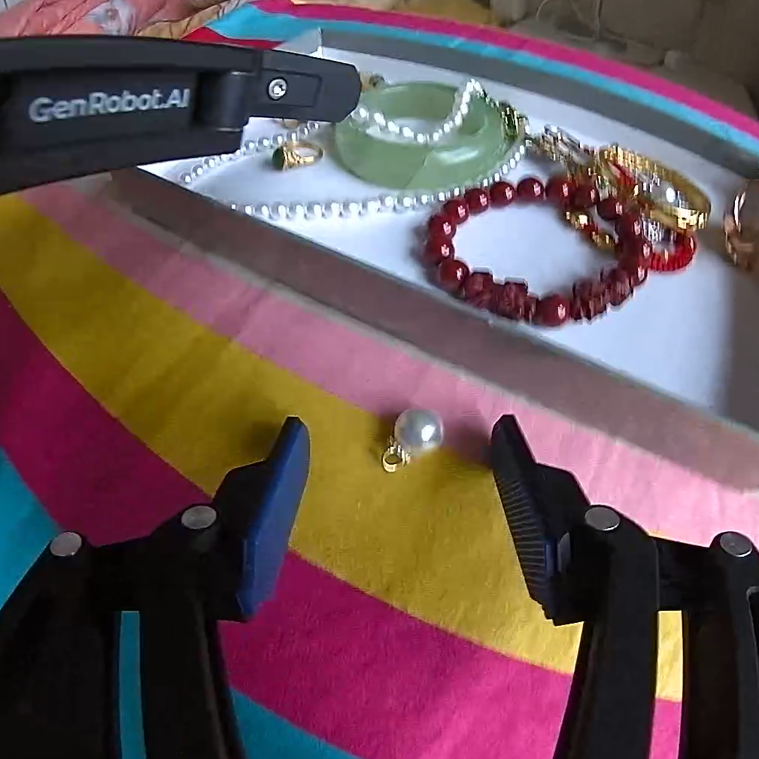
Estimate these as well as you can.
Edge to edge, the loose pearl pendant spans 1.2 cm.
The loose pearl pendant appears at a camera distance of 12.1 cm.
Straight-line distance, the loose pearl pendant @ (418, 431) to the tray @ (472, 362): 2.8 cm.
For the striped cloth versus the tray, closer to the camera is the striped cloth.
